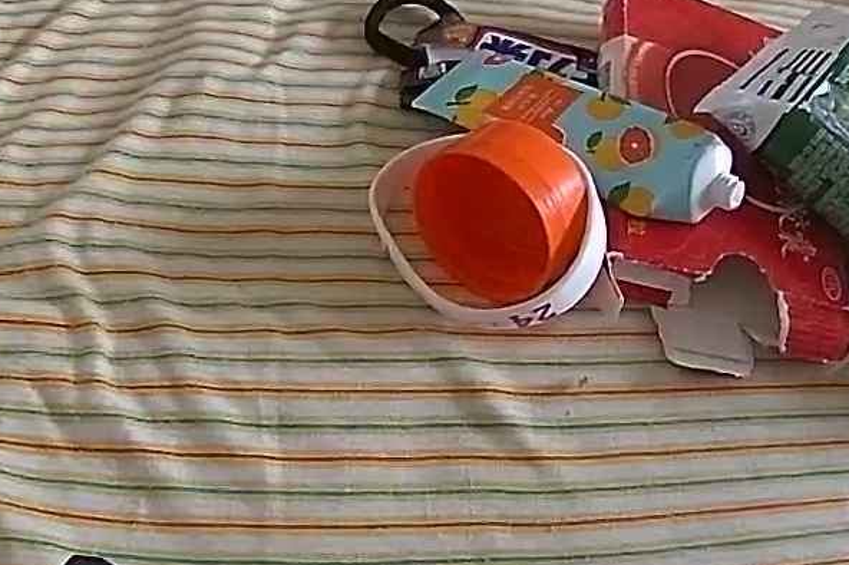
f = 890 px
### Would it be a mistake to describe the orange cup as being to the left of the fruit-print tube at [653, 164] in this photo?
No.

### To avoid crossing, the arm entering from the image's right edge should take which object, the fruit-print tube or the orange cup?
The fruit-print tube.

